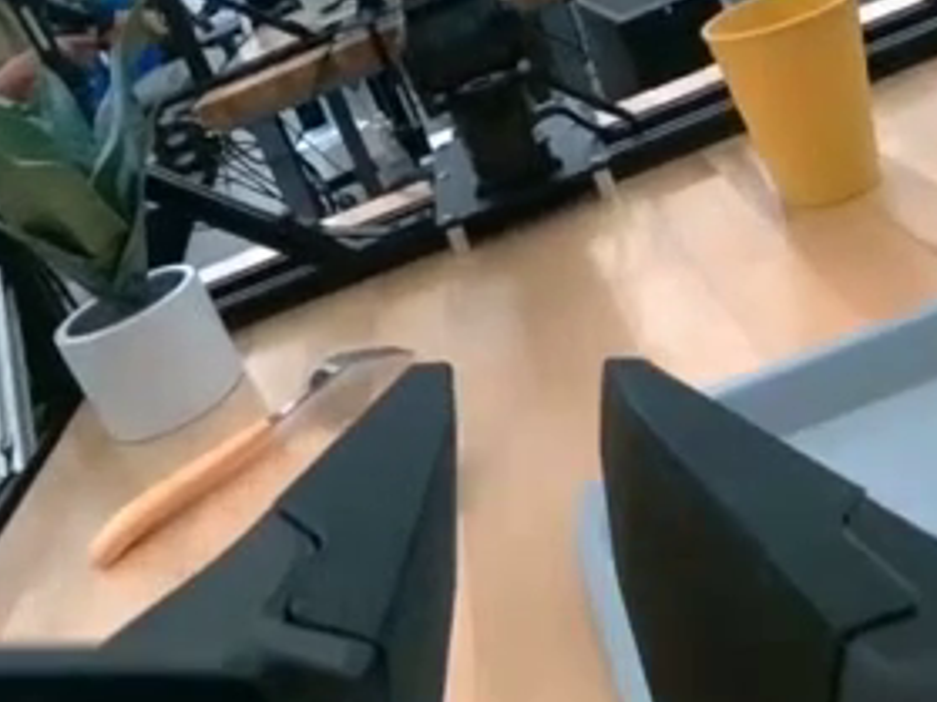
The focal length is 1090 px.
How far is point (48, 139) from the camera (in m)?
0.643
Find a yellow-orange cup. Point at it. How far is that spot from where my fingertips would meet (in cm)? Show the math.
Where the fingertips would meet: at (539, 414), depth ≈ 10.9 cm
Yellow-orange cup: at (784, 38), depth ≈ 56.4 cm
Forward = object depth - fingertip depth = 56.4 - 10.9 = 45.5 cm
Right of the fingertips ≈ 17.1 cm
Down from the fingertips ≈ -11.7 cm
Straight-line distance = √(forward² + right² + down²) = √(45.5² + 17.1² + (-11.7)²) = 50.0 cm
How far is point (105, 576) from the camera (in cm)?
53.6
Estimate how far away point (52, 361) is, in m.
0.788
